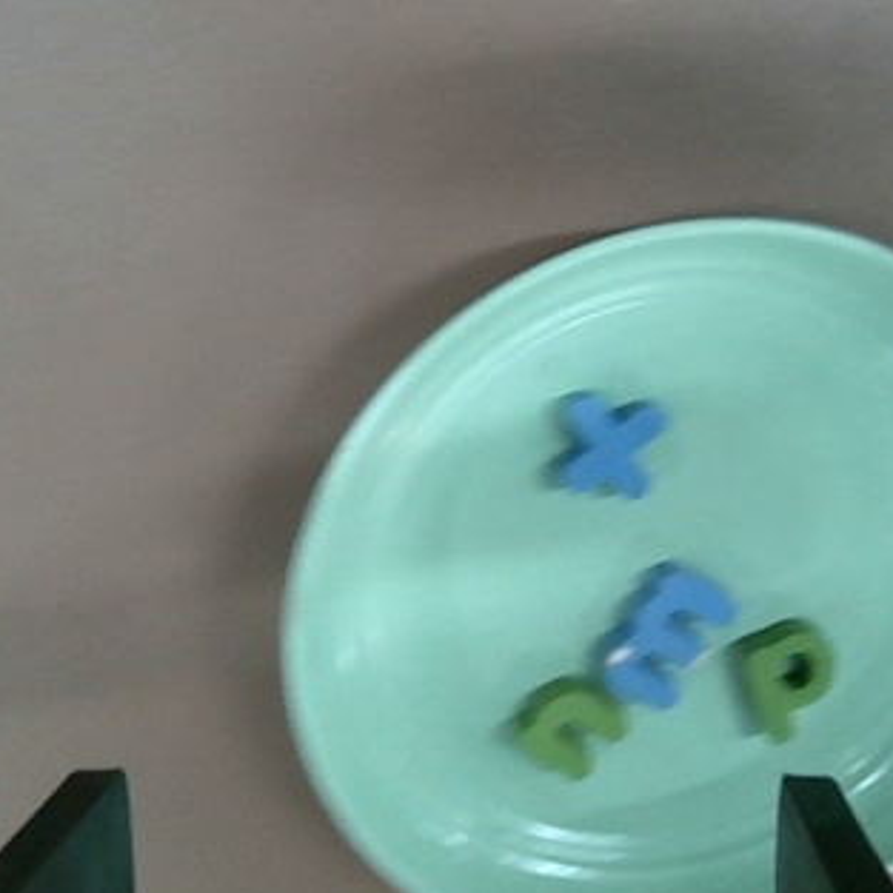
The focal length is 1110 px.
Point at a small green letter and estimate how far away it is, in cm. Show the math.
Position in the image: (788, 666)
Opposite edges: (747, 697), (831, 655)
Size in pixels = √((831 − 747)² + (697 − 655)²) = 94 px
Physical size ≈ 2.6 cm
Distance from the camera = focal length × physical size / size in pixels = 1110 × 2.6 / 94 = 30.7 cm
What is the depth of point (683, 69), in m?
0.26
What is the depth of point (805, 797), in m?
0.14
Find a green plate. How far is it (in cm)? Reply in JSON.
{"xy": [860, 466], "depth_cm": 29.2}
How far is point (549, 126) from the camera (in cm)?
25.8
